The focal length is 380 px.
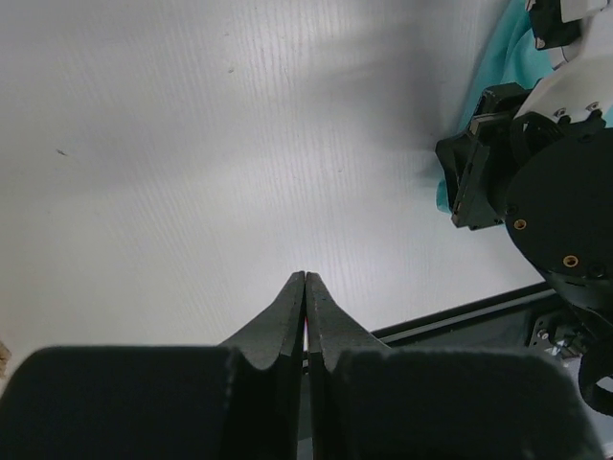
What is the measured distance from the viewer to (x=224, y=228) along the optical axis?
324mm

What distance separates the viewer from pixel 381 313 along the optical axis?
426mm

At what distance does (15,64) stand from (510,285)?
517 millimetres

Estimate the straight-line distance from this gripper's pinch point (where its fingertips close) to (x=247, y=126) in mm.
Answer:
176

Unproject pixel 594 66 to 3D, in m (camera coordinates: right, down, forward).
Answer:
(0.139, -0.083, 0.171)

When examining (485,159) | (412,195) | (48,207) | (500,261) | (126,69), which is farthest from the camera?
(500,261)

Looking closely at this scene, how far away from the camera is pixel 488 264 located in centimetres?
42.3

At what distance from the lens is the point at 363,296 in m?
0.404

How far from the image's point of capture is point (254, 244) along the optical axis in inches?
13.38

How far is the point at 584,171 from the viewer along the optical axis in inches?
5.83

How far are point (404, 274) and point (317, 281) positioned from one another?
0.293 m

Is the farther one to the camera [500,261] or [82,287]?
[500,261]

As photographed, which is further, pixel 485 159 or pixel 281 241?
pixel 281 241

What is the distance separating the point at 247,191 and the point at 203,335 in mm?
165

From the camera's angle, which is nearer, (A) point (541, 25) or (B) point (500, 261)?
(A) point (541, 25)

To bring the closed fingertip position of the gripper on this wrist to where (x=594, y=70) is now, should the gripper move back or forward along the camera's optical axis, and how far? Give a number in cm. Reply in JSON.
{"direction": "forward", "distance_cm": 2.3}

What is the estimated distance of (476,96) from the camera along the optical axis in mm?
308

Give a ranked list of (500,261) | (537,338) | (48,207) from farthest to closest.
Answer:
(537,338)
(500,261)
(48,207)

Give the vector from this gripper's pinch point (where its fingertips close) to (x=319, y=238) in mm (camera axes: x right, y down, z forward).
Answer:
(18, -20, 203)

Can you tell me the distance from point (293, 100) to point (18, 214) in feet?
0.734

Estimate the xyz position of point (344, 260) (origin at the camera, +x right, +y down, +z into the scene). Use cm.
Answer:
(4.2, 1.9, 37.3)

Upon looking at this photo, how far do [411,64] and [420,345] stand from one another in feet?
1.084

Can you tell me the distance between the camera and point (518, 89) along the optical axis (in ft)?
0.695

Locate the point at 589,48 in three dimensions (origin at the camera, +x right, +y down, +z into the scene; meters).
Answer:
(0.132, -0.089, 0.166)

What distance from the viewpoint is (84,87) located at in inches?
9.68

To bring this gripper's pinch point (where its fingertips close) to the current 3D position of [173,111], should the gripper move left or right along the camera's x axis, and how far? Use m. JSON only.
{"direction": "left", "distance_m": 0.091}

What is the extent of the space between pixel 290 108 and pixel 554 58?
0.171 metres
